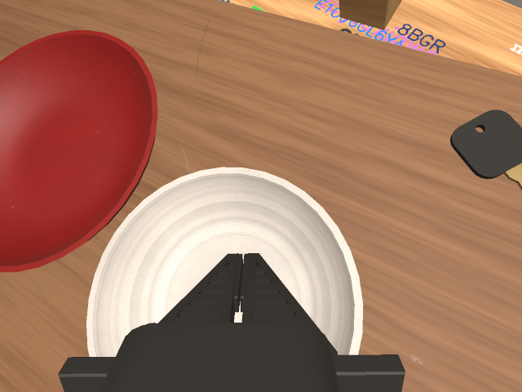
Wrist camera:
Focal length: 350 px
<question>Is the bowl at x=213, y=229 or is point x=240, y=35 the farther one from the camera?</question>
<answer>It would be point x=240, y=35.</answer>
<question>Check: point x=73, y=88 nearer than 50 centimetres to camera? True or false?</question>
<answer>True.</answer>
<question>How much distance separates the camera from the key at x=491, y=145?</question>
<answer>I'd say 15.9 centimetres.</answer>
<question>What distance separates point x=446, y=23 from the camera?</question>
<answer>Its depth is about 18.6 centimetres.</answer>
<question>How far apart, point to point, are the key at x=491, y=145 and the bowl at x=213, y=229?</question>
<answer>My estimate is 13.4 centimetres.</answer>
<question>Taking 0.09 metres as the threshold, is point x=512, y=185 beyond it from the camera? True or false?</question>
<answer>True.</answer>
